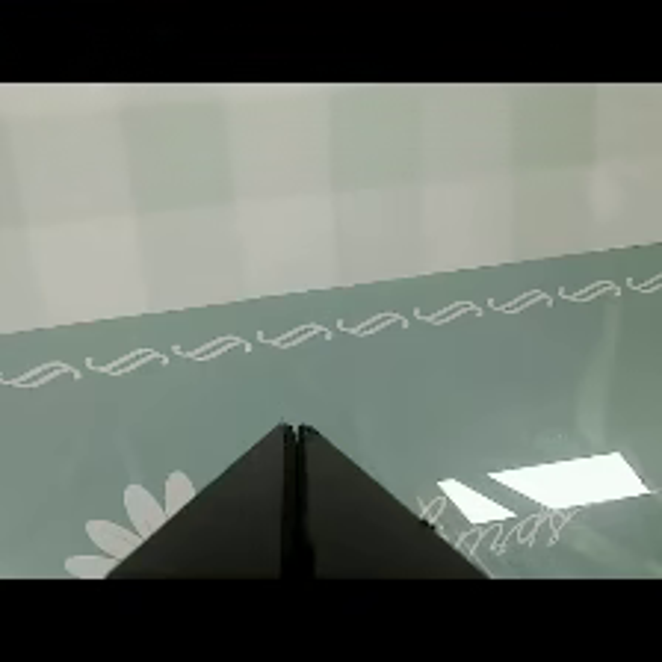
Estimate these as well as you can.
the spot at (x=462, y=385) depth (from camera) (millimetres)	327
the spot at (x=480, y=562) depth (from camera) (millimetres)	359
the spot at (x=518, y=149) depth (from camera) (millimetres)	299
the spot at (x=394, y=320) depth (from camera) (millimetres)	310
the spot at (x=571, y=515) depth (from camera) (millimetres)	364
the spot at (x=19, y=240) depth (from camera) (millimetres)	266
